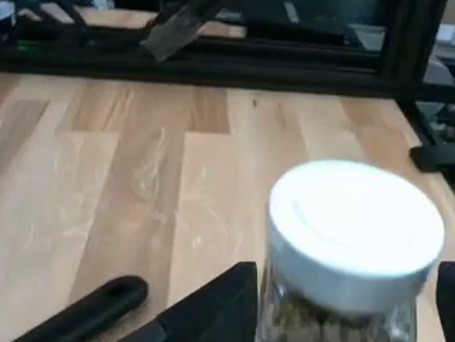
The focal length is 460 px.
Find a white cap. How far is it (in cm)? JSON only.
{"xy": [355, 222], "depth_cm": 9.3}
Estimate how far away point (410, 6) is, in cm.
38.5
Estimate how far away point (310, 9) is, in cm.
51.8
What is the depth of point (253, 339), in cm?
9.7
